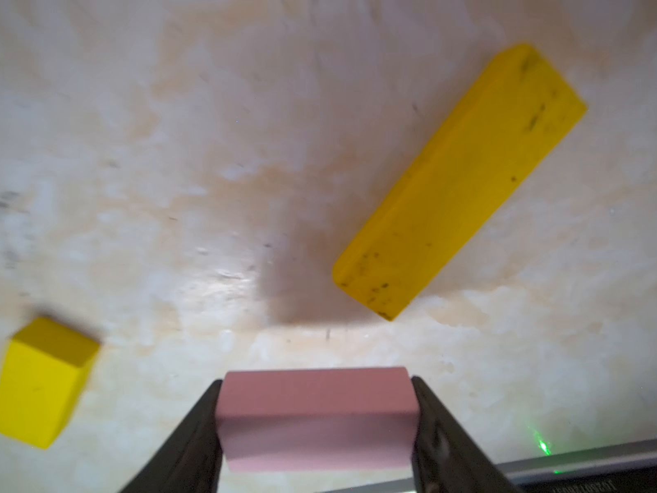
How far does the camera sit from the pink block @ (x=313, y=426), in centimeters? 8.2 cm
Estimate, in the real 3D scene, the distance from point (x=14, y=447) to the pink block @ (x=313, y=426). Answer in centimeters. 19.3 cm
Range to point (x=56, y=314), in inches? 4.6 in
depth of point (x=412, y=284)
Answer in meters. 0.108 m
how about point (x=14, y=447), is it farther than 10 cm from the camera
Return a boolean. true
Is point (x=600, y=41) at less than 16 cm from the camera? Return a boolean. true
